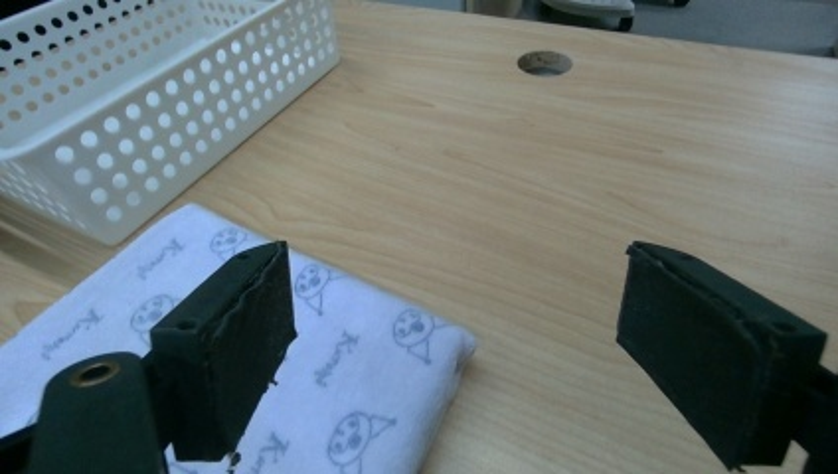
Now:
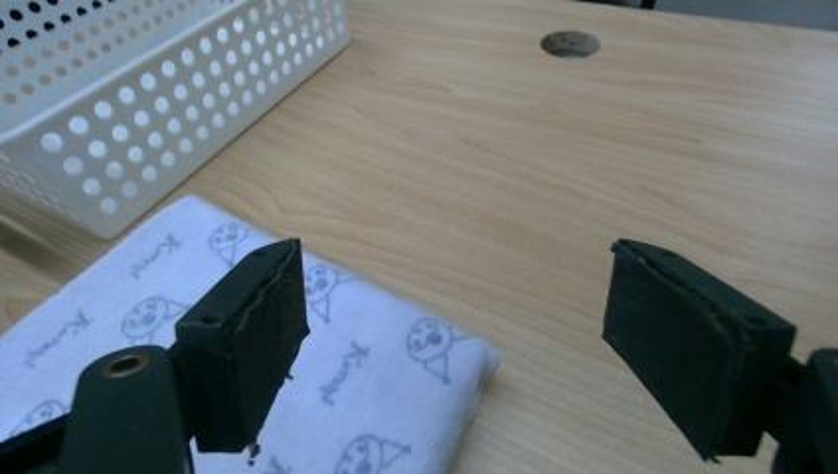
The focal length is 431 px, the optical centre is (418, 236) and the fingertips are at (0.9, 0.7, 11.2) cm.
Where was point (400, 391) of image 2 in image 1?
[386, 372]
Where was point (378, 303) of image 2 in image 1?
[366, 297]
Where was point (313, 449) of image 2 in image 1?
[309, 425]
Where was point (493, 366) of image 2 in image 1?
[470, 350]
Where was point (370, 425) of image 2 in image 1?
[360, 403]
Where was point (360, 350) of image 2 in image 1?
[351, 338]
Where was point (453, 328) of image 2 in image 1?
[434, 318]
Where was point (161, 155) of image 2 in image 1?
[163, 166]
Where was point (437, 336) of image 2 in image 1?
[420, 325]
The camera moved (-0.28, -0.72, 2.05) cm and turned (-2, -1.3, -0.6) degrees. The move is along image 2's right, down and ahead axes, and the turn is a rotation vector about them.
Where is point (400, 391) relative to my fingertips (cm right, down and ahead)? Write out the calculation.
Match in image 1: (386, 372)
Lens distortion: small
With the camera's turn undone = (386, 372) rotated by (2, 1.3, 0.6) degrees = (395, 355)
Shift in y = 355 - 391 = -36 px
Pixels from centre = 355 - 236 = 119 px
Depth = (focal length * move down - pixels from centre * move ahead) / shift = (431 * (-0.72) - 119 * 2.05) / (-36) = (-310.32 - 243.95) / (-36) = -554.27 / (-36) = 15.4 cm
Right of the camera = (x - centre x) * depth / focal length = (400 - 418) * 15.4 / 431 = -0.6 cm
Down from the camera = (y - centre y) * depth / focal length = (391 - 236) * 15.4 / 431 = 5.5 cm
Offset = (right, down, depth) - fingertips = (-0.6, 5.5, 15.4) - (0.9, 0.7, 11.2) = (-1.5, 4.8, 4.2) cm
Between the fingers? no
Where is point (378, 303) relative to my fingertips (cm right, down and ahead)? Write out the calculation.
Match in image 1: (366, 297)
Lens distortion: small
With the camera's turn undone = (366, 297) rotated by (2, 1.3, 0.6) degrees = (376, 281)
Shift in y = 281 - 303 = -22 px
Pixels from centre = 281 - 236 = 45 px
Depth = (focal length * move down - pixels from centre * move ahead) / shift = (431 * (-0.72) - 45 * 2.05) / (-22) = (-310.32 - 92.25) / (-22) = -402.57 / (-22) = 18.3 cm
Right of the camera = (x - centre x) * depth / focal length = (378 - 418) * 18.3 / 431 = -1.7 cm
Down from the camera = (y - centre y) * depth / focal length = (303 - 236) * 18.3 / 431 = 2.8 cm
Offset = (right, down, depth) - fingertips = (-1.7, 2.8, 18.3) - (0.9, 0.7, 11.2) = (-2.6, 2.1, 7.1) cm
Between the fingers? no
